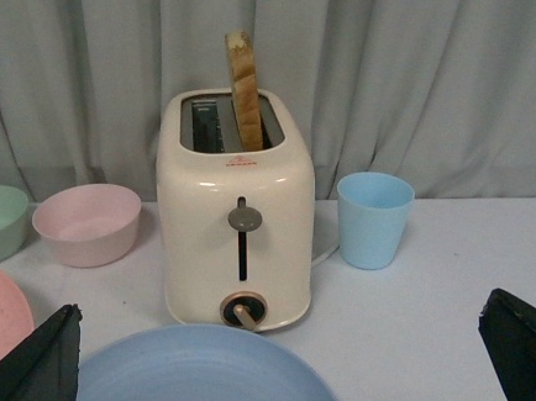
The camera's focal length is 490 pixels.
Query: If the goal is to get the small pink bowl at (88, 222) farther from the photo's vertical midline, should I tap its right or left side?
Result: Right.
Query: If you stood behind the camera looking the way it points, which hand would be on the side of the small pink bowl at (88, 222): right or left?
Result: Left.
